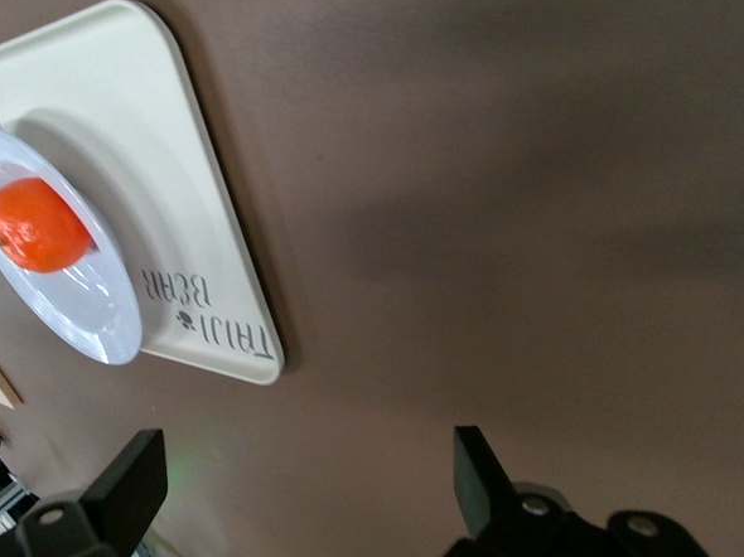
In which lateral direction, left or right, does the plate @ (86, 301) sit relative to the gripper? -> left
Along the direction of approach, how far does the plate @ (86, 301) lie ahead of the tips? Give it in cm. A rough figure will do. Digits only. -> 30
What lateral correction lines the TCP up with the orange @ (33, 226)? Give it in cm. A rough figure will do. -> left 21
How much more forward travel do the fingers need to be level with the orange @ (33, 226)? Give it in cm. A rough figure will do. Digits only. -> 20
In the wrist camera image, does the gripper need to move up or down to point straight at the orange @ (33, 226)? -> up
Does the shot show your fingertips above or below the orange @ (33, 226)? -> below
